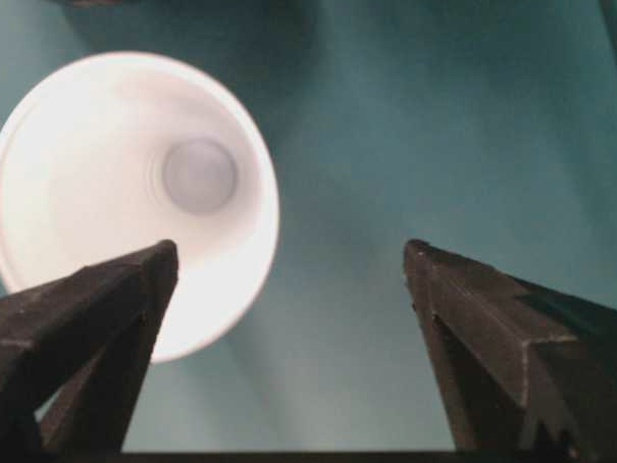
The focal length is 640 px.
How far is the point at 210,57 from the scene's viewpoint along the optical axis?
0.23 metres

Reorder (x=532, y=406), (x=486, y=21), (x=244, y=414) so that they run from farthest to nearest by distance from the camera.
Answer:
(x=244, y=414) → (x=486, y=21) → (x=532, y=406)

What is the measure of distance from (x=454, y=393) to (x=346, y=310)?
0.14 meters

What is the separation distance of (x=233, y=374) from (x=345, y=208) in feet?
0.26

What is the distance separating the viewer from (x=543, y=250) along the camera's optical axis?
0.746 ft

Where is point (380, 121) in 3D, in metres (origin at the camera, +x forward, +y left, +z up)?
(0.225, -0.025, 0.038)

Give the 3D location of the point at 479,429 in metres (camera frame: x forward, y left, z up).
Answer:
(0.094, -0.026, -0.030)

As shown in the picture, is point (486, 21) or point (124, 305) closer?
point (124, 305)

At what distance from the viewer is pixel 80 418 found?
92 mm

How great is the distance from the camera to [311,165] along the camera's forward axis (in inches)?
9.09

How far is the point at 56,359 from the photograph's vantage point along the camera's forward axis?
7.3 cm

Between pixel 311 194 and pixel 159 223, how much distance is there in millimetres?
55

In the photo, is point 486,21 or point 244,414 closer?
point 486,21

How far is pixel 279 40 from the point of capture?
0.22m

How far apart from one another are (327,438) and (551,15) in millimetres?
174

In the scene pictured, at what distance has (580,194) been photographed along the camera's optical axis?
8.80 inches

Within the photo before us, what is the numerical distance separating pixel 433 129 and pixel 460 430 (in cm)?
14.3

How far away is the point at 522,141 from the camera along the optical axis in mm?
223

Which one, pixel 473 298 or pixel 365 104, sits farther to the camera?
pixel 365 104

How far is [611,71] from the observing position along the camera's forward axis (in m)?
0.22

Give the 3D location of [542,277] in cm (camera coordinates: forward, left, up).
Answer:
(22.9, -8.4, -1.7)

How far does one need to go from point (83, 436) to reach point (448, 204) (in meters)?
0.16

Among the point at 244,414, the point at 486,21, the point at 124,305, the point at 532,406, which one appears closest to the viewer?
the point at 532,406
